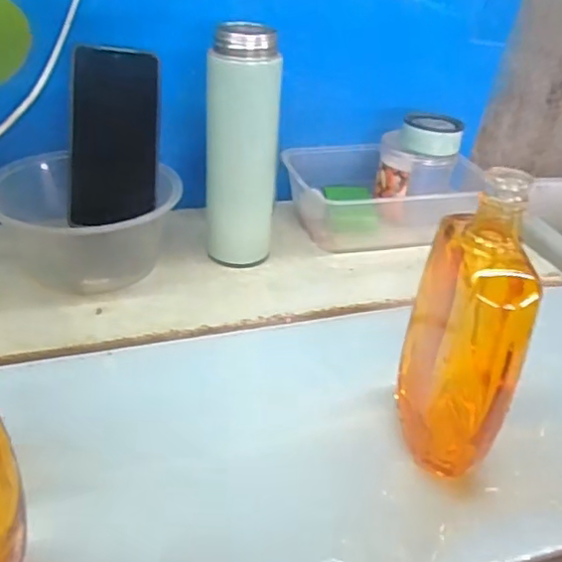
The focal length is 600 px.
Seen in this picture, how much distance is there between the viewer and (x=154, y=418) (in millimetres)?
620

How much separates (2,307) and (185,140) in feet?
0.799

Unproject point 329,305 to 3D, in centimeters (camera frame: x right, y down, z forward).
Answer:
(4.3, 2.2, 53.9)

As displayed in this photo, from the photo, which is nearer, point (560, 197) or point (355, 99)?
point (355, 99)

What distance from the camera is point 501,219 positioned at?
34.0cm

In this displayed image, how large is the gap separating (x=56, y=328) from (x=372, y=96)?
0.438 metres

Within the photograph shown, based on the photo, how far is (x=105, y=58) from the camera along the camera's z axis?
518 millimetres

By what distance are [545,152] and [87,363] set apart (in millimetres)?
641

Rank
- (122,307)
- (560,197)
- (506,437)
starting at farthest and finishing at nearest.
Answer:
(560,197) > (122,307) > (506,437)

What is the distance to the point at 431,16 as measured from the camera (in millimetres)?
653

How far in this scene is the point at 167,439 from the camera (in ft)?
2.043

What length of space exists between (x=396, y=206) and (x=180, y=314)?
0.873 feet

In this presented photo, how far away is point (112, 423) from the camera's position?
0.600 metres

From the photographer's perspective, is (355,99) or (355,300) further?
(355,99)

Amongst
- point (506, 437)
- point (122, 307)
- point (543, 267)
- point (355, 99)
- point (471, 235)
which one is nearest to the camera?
point (471, 235)

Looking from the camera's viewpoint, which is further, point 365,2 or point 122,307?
point 365,2

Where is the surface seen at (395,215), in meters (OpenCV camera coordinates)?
(0.122, -0.069, 0.639)

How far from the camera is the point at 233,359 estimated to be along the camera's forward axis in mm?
648

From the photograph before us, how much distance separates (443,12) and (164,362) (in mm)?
482

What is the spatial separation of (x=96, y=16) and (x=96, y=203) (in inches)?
7.16

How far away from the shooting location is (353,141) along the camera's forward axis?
0.711m

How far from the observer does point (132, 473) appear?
23.91 inches

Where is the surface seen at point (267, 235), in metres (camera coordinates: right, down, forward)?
(-0.013, -0.044, 0.586)
